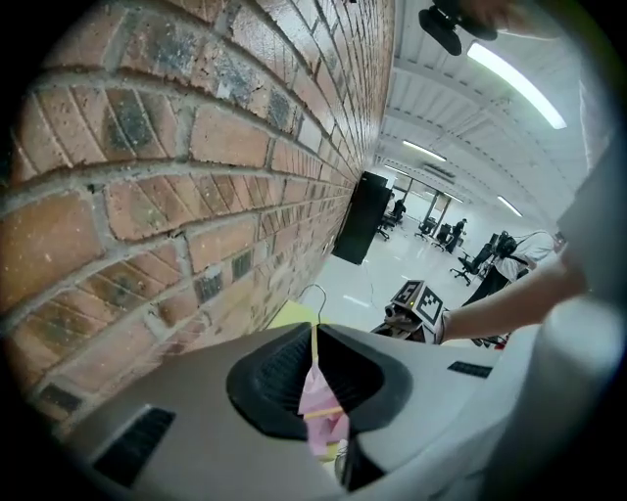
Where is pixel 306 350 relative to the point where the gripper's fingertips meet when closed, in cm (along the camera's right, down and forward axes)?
(-1.2, 1.7, -1.8)

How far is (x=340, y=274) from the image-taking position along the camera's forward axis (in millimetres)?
1868

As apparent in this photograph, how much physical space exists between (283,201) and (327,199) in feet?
1.284

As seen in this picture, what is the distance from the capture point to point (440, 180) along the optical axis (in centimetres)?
415.2

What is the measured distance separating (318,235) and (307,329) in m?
0.693

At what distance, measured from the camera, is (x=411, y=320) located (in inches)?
8.20

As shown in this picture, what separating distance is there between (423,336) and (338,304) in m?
1.348

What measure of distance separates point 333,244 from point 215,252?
5.705 ft

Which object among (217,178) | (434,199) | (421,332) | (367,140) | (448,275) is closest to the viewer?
(217,178)

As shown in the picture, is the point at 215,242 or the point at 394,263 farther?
the point at 394,263

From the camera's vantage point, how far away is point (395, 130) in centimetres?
295.5

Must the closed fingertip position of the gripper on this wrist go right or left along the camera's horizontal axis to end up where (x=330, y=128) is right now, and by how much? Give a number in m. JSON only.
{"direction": "right", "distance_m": 0.042}

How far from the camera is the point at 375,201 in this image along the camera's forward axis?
1.654m

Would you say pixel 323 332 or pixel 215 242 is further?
pixel 215 242

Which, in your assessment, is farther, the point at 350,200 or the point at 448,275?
the point at 448,275

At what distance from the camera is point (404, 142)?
2929mm

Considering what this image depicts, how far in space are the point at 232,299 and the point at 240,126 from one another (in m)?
0.269

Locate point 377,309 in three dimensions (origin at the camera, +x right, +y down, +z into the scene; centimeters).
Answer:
(76.2, 69.3, 157.9)

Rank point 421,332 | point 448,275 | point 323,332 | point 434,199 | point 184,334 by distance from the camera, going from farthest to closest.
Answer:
point 434,199, point 448,275, point 421,332, point 184,334, point 323,332

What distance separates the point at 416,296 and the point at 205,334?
0.359 metres

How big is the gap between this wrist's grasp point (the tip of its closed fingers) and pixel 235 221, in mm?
166

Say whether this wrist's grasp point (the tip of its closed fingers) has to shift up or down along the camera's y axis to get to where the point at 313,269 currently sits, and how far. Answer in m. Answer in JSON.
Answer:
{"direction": "down", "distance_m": 0.090}

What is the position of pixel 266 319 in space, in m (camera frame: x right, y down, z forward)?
(-0.165, 0.253, 0.500)

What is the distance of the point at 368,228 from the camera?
1802 millimetres

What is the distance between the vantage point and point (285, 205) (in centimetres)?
30.6

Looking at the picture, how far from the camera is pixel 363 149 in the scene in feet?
3.649

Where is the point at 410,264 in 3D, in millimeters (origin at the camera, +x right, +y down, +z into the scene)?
(2129, 308, 2848)
